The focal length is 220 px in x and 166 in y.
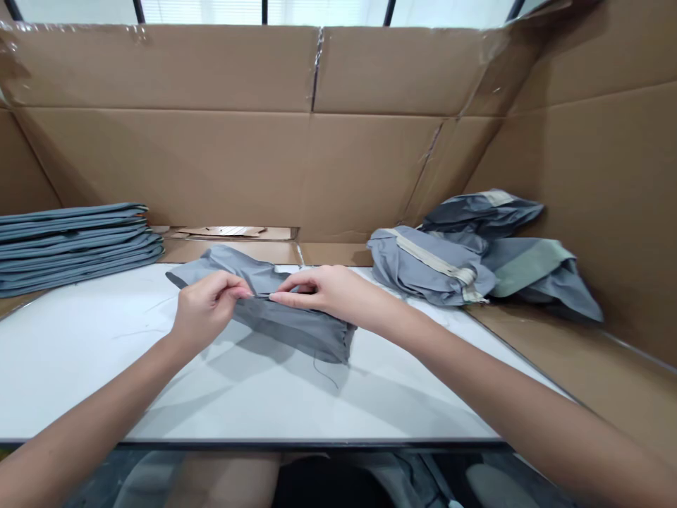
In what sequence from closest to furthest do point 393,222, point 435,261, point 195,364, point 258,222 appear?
point 195,364 < point 435,261 < point 258,222 < point 393,222

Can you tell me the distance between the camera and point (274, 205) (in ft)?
2.052

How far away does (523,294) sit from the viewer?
0.506 meters

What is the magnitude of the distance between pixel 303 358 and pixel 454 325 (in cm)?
27.8

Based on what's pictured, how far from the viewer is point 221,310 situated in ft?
0.656

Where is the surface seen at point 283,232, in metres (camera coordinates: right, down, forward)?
(-0.201, -0.104, 0.794)

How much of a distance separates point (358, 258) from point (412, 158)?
0.364 meters

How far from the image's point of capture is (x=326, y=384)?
0.920 ft

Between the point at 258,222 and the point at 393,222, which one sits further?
the point at 393,222

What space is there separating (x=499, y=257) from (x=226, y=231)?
0.727 m

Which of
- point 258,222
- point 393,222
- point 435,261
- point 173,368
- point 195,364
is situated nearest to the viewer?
point 173,368

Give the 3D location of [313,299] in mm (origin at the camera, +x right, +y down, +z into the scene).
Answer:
(-25, 58, 215)

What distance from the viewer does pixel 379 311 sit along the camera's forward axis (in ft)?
0.659

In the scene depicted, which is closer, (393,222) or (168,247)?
(168,247)

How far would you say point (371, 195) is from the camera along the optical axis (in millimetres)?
678

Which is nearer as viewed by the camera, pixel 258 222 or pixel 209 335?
pixel 209 335

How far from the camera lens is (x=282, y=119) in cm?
50.1

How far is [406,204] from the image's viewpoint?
0.725m

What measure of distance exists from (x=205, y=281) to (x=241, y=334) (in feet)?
0.603

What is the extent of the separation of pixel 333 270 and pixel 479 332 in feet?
1.125

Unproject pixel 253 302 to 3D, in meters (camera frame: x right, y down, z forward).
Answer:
(-0.095, 0.073, 0.236)

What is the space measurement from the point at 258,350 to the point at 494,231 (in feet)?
1.959

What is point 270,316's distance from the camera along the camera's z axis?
0.791ft
